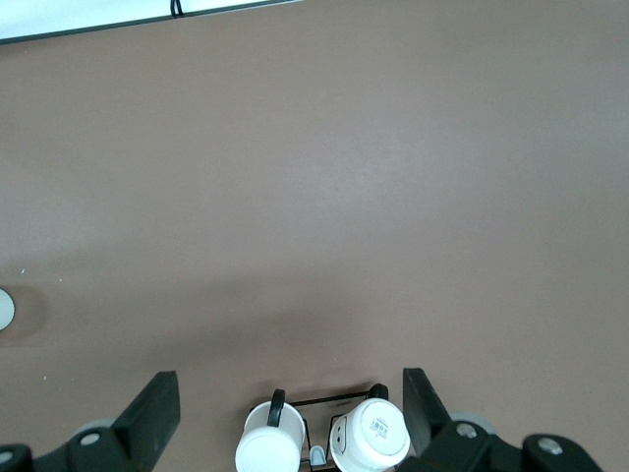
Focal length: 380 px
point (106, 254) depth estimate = 25 in.
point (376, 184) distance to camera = 25 in.
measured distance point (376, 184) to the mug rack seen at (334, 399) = 15 in.
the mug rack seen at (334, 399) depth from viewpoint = 26 in.
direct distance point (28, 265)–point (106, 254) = 5 in.
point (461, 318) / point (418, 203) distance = 8 in.
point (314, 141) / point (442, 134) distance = 8 in.
